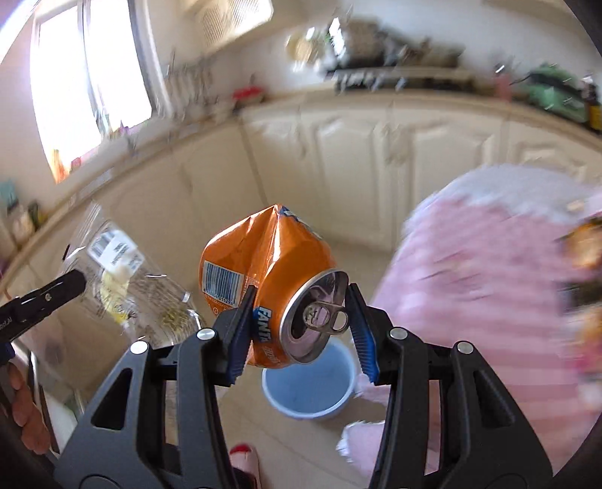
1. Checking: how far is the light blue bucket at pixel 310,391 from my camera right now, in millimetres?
I'd say 640 millimetres.
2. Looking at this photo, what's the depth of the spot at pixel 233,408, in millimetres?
About 646 millimetres.
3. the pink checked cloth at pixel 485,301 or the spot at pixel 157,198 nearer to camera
That's the pink checked cloth at pixel 485,301.
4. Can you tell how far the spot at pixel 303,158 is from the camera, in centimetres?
About 103.3 centimetres from the camera.
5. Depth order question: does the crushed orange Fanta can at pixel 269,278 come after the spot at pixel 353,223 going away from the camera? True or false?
False
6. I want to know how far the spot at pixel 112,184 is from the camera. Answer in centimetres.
The spot at pixel 112,184 sits about 69.8 centimetres away.
